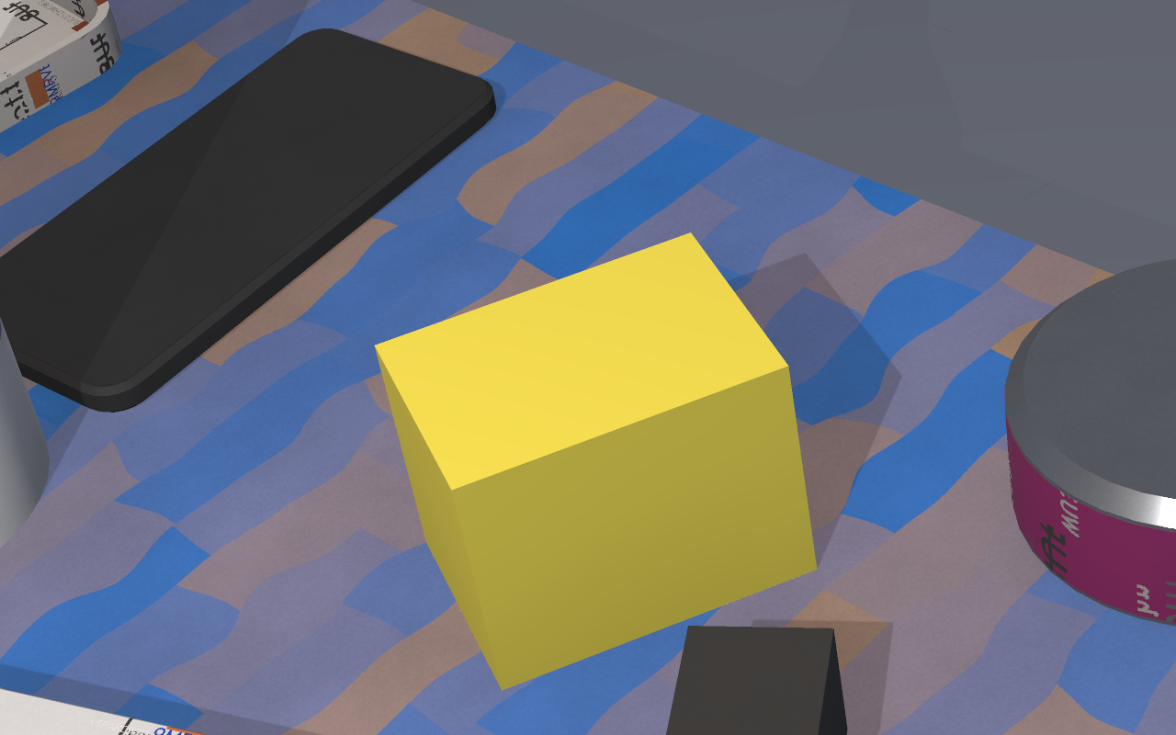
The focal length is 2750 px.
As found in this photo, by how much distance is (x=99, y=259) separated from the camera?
69.6 centimetres

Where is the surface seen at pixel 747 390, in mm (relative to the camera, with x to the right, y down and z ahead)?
(32, 4, 546)

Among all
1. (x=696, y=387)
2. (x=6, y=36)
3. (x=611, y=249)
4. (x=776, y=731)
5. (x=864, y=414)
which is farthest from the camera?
(x=6, y=36)

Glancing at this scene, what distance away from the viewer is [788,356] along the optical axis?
2.093ft

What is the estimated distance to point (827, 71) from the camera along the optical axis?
7.207ft

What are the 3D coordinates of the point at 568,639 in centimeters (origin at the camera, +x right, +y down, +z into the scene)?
(-0.4, 5.6, 56.8)

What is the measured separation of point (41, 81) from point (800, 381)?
0.256m

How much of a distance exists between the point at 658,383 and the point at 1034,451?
0.077 meters

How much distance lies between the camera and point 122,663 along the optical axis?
593 mm

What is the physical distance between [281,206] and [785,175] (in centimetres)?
12.9

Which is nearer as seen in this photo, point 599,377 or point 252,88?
point 599,377

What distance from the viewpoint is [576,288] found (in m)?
0.576

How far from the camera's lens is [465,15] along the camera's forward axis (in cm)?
234.6

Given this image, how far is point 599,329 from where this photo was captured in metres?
0.565

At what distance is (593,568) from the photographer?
0.559 m

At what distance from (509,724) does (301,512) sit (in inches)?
3.44

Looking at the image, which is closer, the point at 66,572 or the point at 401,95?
the point at 66,572
